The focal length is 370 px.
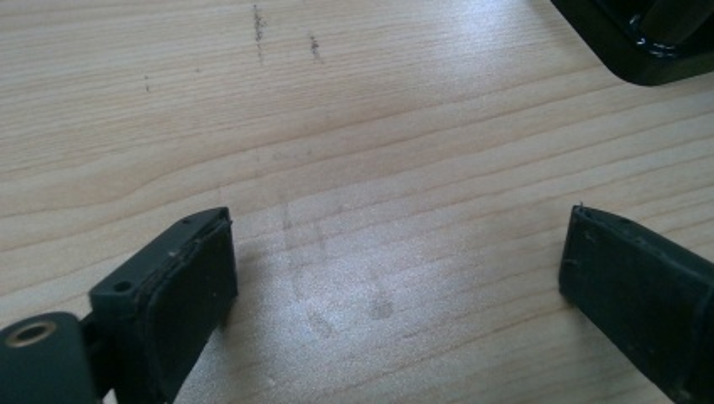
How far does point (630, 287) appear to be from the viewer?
0.068 metres

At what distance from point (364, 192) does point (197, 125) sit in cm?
6.4

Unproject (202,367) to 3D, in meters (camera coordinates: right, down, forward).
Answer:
(-0.039, 0.041, 0.091)

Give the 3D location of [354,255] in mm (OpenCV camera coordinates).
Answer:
(-1, 15, 104)

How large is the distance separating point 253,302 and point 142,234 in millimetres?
41

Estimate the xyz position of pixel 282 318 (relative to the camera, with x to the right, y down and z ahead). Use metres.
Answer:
(-0.020, 0.031, 0.096)

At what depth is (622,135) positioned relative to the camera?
0.121 m

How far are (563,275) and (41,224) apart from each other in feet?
0.495

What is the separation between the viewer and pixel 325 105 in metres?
0.129

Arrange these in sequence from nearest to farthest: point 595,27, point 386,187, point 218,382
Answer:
point 218,382, point 386,187, point 595,27

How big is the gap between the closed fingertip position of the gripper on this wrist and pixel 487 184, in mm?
34

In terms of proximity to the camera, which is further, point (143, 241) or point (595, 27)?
point (595, 27)

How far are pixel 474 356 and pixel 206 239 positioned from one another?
0.228ft

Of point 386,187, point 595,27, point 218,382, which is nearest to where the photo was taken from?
point 218,382

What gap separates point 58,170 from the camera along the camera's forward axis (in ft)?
0.389

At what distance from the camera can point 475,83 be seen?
5.24 inches

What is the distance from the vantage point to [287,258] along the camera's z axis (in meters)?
0.104

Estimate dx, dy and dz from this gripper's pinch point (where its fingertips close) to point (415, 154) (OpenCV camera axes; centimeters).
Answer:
(0.9, -2.3, 0.6)

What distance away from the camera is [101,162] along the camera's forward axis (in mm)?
120

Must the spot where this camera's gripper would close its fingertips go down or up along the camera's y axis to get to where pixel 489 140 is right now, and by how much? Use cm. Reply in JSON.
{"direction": "up", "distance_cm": 2.8}

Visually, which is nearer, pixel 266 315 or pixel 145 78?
pixel 266 315

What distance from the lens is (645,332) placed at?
0.216 feet

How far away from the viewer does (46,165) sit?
120 millimetres

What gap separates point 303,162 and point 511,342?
0.079 metres

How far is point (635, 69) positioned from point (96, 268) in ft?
0.610

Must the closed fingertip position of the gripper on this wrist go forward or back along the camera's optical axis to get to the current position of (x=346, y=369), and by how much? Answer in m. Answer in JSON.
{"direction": "back", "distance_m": 0.023}

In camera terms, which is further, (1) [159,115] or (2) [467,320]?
(1) [159,115]
